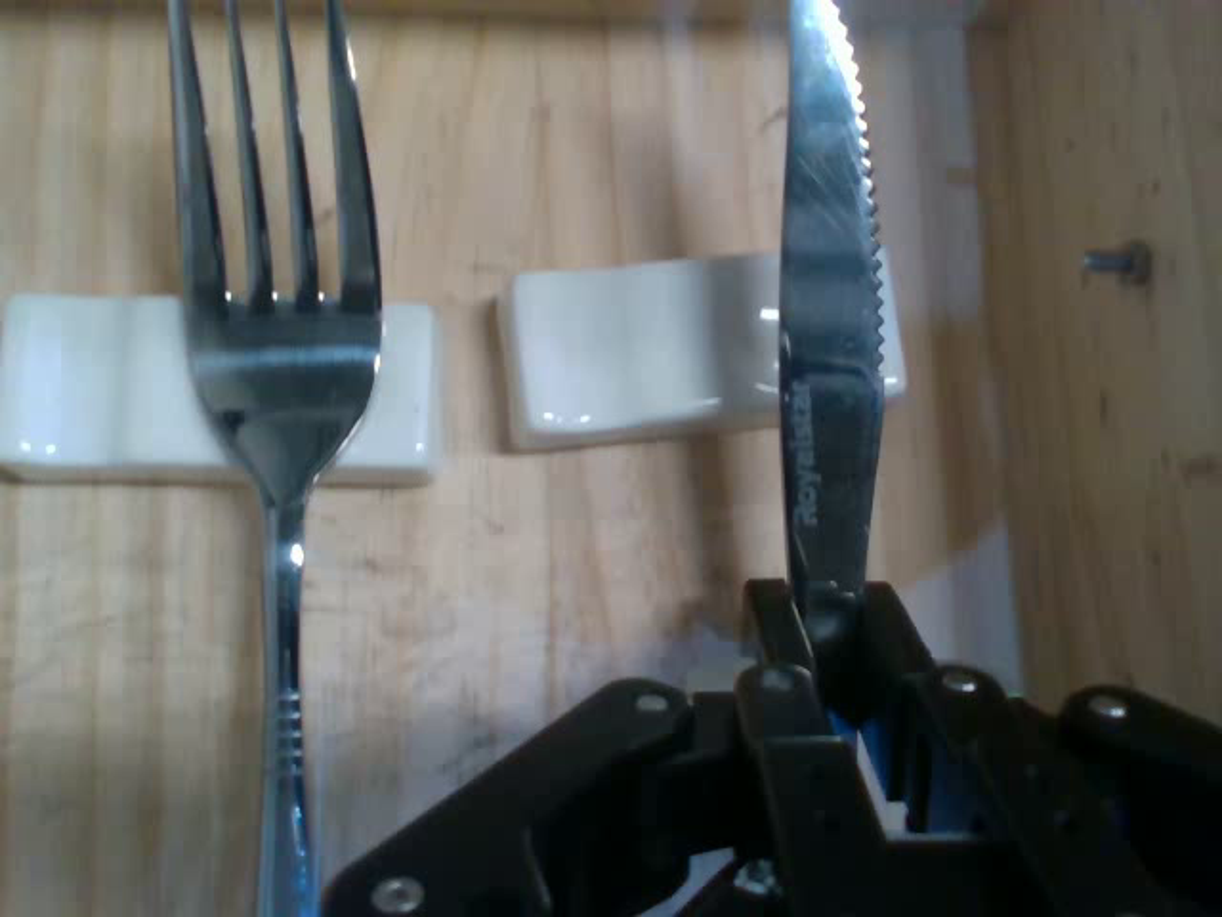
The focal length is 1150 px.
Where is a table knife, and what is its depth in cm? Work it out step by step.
Location: (835, 383)
Opposite edges: (779, 301), (881, 301)
Size in the image = 881 - 779 = 102 px
Physical size: about 1.5 cm
Depth = focal length * physical size / size in the image = 1150 * 1.5 / 102 = 16.9 cm
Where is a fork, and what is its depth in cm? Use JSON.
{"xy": [279, 383], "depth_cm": 20.3}
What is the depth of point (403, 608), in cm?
22.1
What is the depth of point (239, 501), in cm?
22.0
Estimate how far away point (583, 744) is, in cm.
12.8
